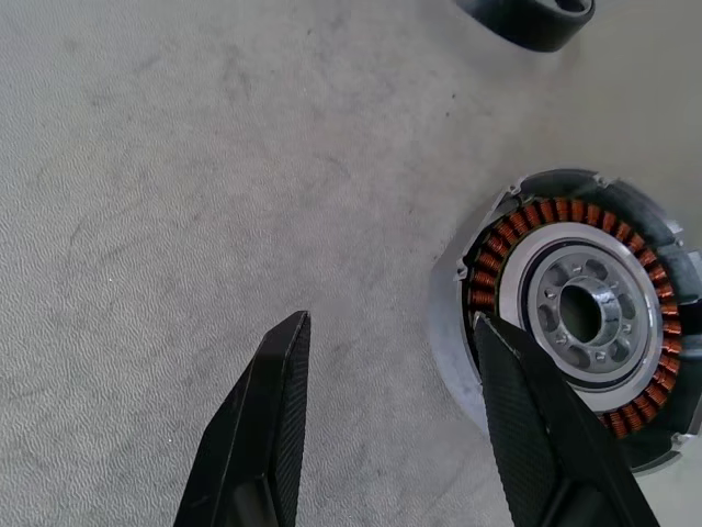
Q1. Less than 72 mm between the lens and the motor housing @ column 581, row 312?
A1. No.

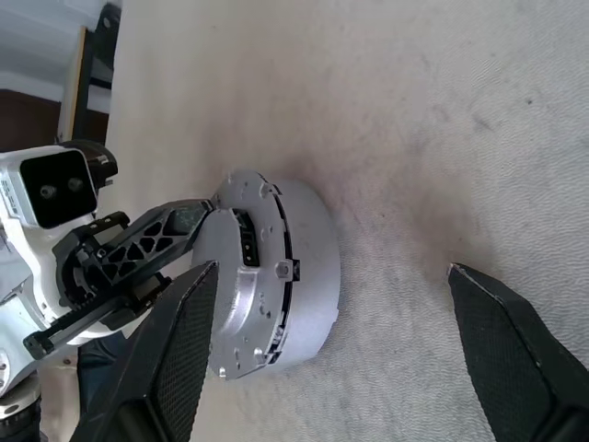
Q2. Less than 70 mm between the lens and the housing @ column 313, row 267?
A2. No.

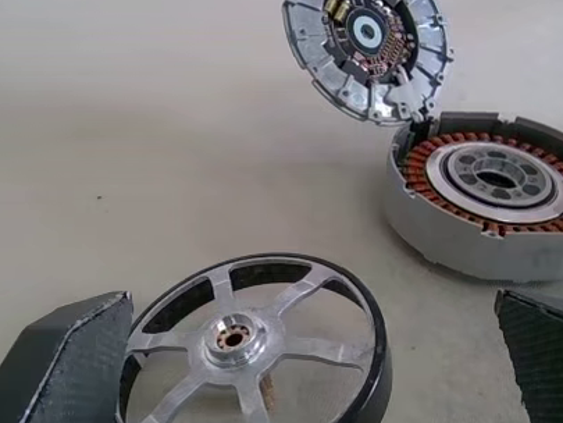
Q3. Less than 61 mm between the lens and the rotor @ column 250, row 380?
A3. No.

